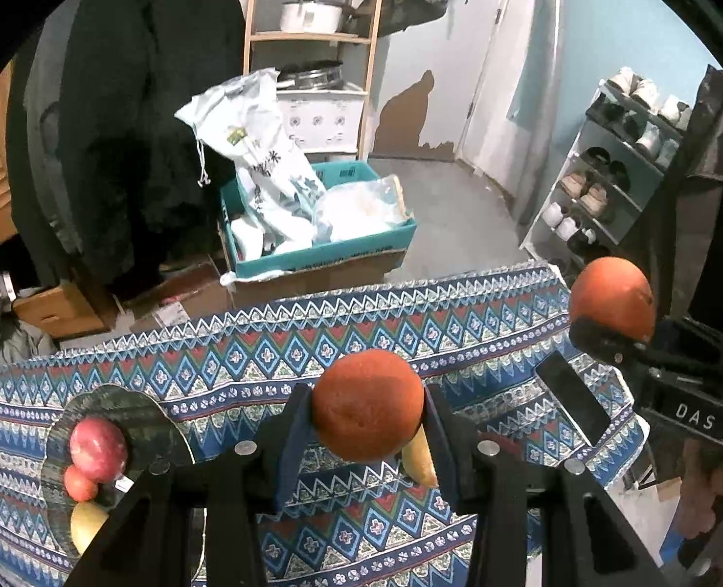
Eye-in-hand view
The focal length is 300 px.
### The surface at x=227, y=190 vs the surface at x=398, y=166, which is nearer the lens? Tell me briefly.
It's the surface at x=227, y=190.

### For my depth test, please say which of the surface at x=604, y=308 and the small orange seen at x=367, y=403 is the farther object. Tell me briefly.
I think the surface at x=604, y=308.

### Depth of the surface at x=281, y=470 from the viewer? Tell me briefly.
It's 6.6 cm away.

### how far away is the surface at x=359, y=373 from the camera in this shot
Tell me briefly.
Its depth is about 10.5 cm.

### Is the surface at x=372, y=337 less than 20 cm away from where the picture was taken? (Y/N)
N

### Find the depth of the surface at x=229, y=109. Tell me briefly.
38.2 cm from the camera.

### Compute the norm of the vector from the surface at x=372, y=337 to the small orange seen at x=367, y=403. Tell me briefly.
That's roughly 27.3 cm.

